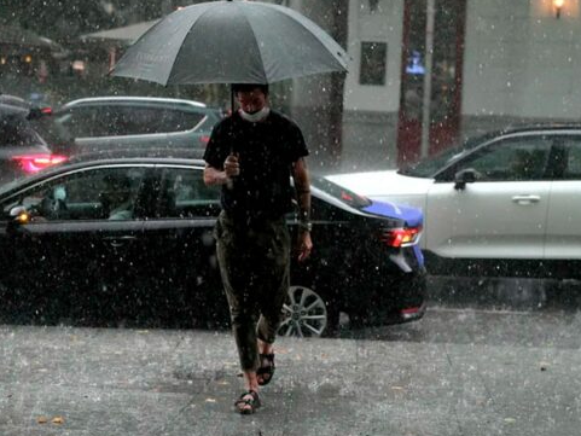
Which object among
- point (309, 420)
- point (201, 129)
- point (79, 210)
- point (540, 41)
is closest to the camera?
point (309, 420)

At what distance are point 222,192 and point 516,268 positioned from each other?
5.34m

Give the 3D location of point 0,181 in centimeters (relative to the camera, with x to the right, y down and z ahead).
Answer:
(-278, -35, 1237)

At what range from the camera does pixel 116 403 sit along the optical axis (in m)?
7.06

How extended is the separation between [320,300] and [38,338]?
210 centimetres

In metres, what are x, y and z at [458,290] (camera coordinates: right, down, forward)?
(1.62, 0.70, 12.72)

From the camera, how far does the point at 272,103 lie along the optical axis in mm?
29354

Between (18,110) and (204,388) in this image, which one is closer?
(204,388)

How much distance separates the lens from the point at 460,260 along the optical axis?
38.8 ft

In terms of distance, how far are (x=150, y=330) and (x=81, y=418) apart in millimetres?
3113

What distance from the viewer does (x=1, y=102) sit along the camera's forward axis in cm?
1289

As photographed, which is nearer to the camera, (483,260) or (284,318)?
(284,318)

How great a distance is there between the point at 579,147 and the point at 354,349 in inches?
157

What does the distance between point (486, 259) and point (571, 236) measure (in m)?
0.77

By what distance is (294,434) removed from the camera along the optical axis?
21.4 feet

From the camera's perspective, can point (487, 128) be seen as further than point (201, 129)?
Yes

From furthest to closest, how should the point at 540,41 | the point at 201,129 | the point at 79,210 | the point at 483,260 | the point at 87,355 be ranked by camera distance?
the point at 540,41 > the point at 201,129 > the point at 483,260 > the point at 79,210 > the point at 87,355

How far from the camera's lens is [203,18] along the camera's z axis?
707cm

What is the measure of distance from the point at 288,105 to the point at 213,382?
73.2ft

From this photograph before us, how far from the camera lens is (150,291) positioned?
382 inches

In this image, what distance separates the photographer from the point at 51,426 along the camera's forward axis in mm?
6529

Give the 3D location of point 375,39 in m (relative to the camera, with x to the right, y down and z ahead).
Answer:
(1.83, -3.89, 28.55)

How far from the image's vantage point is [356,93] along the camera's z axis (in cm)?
2883
